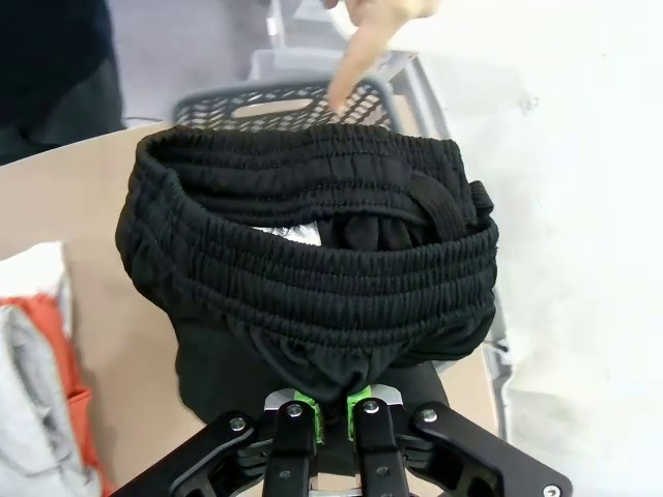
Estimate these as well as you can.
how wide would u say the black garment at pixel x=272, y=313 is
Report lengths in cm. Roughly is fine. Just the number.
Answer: 8
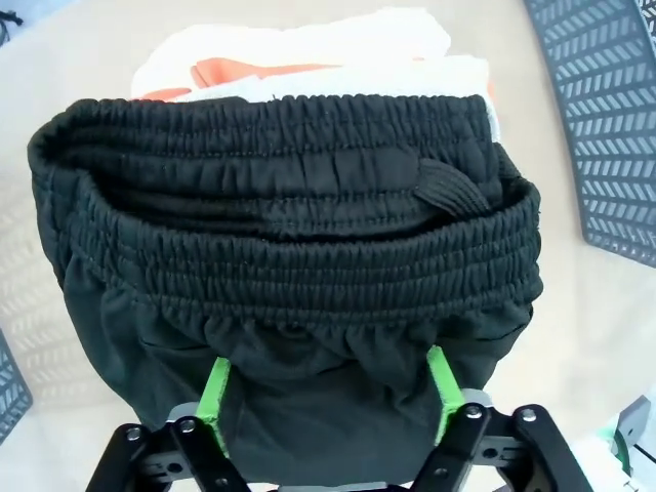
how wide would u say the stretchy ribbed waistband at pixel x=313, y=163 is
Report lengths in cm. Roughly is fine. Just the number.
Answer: 6
